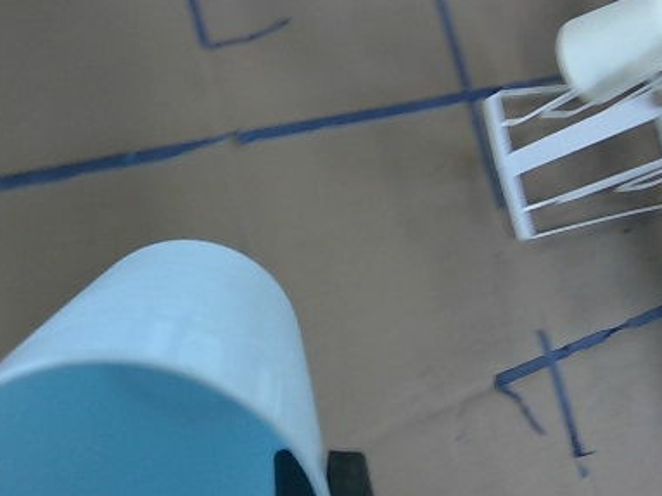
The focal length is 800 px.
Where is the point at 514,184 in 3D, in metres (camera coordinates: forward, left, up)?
(0.726, -0.162, 0.057)

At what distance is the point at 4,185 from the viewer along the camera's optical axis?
0.510m

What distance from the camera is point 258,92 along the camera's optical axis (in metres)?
0.620

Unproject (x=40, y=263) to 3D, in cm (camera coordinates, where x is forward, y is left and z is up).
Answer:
(51.2, 18.9, -1.0)

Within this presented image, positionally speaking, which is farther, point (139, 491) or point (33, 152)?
point (33, 152)

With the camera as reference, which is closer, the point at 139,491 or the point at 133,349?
the point at 133,349

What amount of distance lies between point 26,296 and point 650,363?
22.19 inches

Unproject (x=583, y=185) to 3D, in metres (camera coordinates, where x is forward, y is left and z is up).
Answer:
(0.775, -0.237, 0.059)

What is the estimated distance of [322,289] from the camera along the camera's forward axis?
2.011 feet

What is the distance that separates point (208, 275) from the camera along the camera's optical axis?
0.180 metres

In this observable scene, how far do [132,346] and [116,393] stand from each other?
2.61 inches

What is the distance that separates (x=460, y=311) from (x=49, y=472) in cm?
52.9

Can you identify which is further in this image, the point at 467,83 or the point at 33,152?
the point at 467,83

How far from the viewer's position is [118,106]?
22.04 inches

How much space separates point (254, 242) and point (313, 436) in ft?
1.464

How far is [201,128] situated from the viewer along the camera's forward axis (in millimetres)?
590

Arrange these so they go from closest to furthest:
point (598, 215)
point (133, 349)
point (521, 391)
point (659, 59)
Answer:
1. point (133, 349)
2. point (659, 59)
3. point (521, 391)
4. point (598, 215)

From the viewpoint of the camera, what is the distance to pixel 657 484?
74.6cm

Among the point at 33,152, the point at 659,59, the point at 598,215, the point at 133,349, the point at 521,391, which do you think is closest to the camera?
the point at 133,349

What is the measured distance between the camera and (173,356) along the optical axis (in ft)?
0.437

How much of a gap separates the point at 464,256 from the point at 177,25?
30.2 centimetres

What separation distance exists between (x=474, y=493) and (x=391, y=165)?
26.8 centimetres

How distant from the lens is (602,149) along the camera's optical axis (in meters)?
0.799
